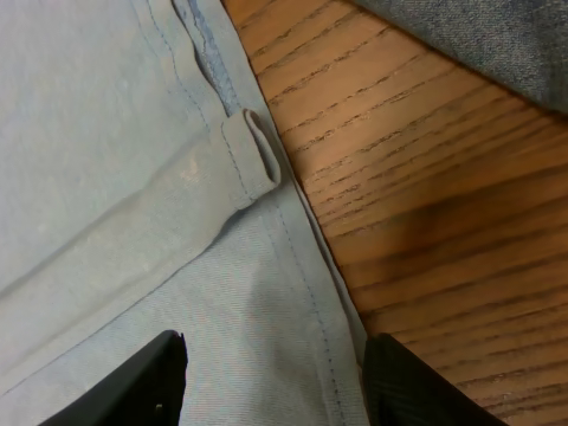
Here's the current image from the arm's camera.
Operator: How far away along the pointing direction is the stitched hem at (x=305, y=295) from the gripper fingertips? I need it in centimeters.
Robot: 4.1 cm
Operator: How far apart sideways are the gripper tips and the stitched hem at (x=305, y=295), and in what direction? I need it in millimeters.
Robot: right 11 mm
